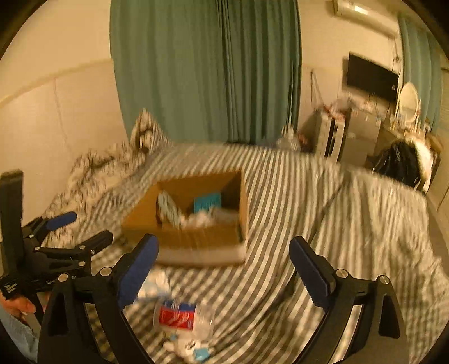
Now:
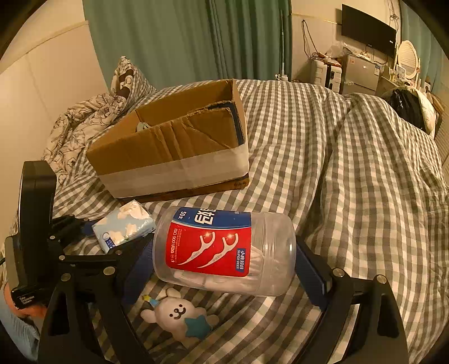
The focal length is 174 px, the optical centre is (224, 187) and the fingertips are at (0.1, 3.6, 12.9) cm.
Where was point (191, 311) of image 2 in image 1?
[199, 344]
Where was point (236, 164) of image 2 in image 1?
[237, 254]
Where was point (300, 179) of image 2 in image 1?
[285, 260]
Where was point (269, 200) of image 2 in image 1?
[258, 276]
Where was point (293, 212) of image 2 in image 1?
[274, 285]
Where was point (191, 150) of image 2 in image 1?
[206, 244]
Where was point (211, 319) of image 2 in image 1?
[210, 350]
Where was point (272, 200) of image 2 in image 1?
[261, 276]
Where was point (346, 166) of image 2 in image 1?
[322, 250]
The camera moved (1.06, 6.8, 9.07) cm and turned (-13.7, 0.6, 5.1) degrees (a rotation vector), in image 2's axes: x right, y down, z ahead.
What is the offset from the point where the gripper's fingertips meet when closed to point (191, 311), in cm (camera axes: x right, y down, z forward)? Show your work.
Match in image 1: (199, 344)
Lens distortion: too large to triangulate
Estimated depth ≈ 13.9 cm
Right of the camera ≈ -3.3 cm
Down from the camera ≈ 12.4 cm
Offset = (right, down, depth) − fingertips = (-3.3, 12.4, 13.9) − (0.1, 3.6, 12.9) = (-3.4, 8.8, 1.0) cm
Between the fingers? no
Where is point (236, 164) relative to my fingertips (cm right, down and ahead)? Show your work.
Match in image 1: (237, 254)
Lens distortion: too large to triangulate
Estimated depth ≈ 19.7 cm
Right of the camera = (x − centre x) × depth / focal length = (236 − 224) × 19.7 / 174 = 1.4 cm
Down from the camera = (y − centre y) × depth / focal length = (164 − 187) × 19.7 / 174 = -2.6 cm
Offset = (right, down, depth) − fingertips = (1.4, -2.6, 19.7) − (0.1, 3.6, 12.9) = (1.3, -6.2, 6.8) cm
Between the fingers? no
